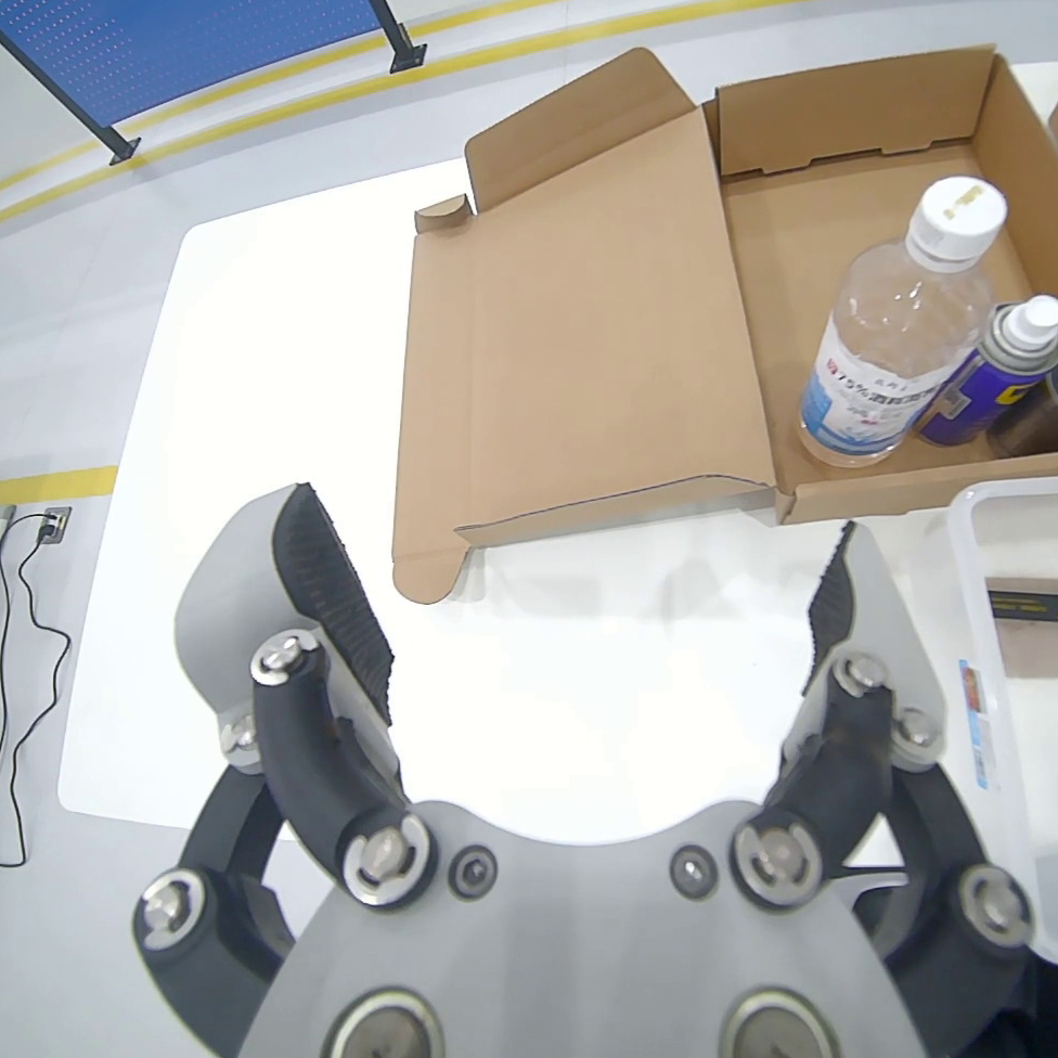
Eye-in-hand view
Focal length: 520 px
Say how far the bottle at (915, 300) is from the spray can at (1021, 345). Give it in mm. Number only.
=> 82
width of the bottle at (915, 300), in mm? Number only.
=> 63
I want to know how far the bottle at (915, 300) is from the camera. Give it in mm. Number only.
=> 212
